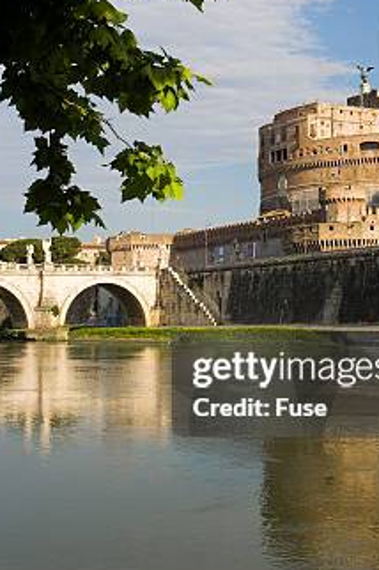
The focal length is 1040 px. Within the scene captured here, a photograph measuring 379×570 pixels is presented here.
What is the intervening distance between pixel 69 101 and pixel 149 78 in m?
0.71

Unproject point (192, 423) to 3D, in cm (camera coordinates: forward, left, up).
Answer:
(1974, -6, -259)

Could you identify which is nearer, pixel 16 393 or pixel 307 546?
pixel 307 546

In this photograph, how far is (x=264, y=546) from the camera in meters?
9.78

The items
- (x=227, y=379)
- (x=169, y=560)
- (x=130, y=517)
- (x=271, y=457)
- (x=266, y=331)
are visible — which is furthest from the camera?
(x=266, y=331)

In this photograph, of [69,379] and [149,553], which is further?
[69,379]

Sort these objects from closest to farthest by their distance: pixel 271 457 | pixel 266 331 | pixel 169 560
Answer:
pixel 169 560
pixel 271 457
pixel 266 331

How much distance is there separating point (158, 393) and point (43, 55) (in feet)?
72.4

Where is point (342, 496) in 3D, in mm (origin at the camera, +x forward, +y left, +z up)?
(11927, -1742, -2395)

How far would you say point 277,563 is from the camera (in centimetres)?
913

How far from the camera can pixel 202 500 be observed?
39.6 feet

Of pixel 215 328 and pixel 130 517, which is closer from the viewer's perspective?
pixel 130 517

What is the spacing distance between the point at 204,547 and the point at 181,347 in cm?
5199

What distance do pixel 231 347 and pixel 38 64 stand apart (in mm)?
51951

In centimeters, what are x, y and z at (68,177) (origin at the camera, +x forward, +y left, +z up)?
(658, 76, 68)

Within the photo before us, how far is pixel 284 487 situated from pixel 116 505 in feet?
6.87

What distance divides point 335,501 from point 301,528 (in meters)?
1.34

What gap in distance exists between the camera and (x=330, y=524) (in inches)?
412

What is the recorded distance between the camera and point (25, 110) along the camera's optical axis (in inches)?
247

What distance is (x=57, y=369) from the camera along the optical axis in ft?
140

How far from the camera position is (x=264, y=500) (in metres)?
12.0

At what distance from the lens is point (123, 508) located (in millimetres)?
11742

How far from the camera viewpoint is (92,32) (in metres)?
5.65
